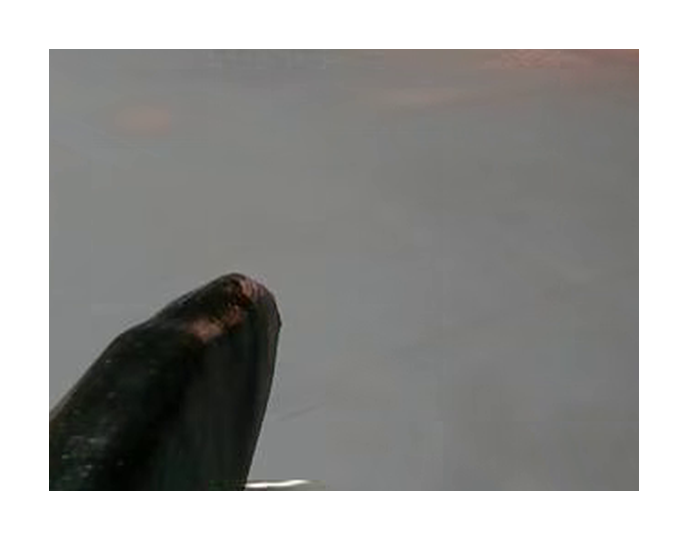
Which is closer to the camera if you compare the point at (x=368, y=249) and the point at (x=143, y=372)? The point at (x=143, y=372).
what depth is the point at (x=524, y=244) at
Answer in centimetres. About 39.1 centimetres.
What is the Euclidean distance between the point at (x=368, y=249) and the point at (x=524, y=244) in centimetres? About 8.4 centimetres.
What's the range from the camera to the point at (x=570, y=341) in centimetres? About 31.4 centimetres.
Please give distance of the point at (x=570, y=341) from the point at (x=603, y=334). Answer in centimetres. About 1.8 centimetres.
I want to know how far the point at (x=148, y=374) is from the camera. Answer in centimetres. About 7.3 centimetres.
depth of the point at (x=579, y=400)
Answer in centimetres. About 27.9 centimetres.
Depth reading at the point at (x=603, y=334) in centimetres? About 31.8 centimetres.
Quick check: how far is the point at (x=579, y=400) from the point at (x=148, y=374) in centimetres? About 23.7 centimetres.
